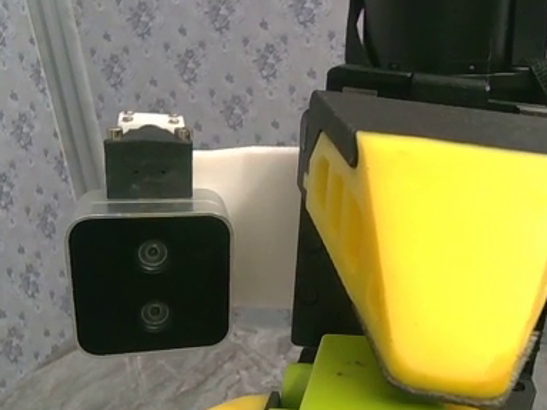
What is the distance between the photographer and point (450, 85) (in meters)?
0.137

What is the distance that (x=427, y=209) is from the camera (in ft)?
0.253

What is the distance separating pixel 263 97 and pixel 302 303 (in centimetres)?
63.8

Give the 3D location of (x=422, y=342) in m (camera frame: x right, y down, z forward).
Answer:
(0.019, 0.018, 0.070)

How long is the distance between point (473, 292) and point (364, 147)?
2.7 centimetres

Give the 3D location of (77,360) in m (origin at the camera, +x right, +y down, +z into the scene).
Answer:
(-0.261, 0.210, 0.780)

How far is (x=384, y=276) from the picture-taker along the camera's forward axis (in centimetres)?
7.4

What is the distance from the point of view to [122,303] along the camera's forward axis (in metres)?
0.154

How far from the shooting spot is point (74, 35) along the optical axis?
2.717 ft

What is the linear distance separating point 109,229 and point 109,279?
1.4 centimetres

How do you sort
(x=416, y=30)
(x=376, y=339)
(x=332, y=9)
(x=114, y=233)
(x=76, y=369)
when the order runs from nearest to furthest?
(x=376, y=339) < (x=114, y=233) < (x=416, y=30) < (x=332, y=9) < (x=76, y=369)

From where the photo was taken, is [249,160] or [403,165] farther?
[249,160]

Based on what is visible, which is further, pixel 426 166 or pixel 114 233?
pixel 114 233

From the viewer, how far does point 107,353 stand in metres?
0.158

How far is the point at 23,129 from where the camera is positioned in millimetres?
798

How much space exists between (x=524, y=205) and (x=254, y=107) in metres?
0.717

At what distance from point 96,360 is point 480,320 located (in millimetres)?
775

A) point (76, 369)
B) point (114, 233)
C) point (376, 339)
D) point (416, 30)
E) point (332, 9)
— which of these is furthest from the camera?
point (76, 369)

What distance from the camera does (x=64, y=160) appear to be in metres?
0.872

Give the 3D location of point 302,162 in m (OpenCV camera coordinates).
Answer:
(0.007, -0.010, 0.133)

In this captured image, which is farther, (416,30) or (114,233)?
(416,30)

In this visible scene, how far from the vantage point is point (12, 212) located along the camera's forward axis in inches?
30.63

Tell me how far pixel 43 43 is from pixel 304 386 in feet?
2.756
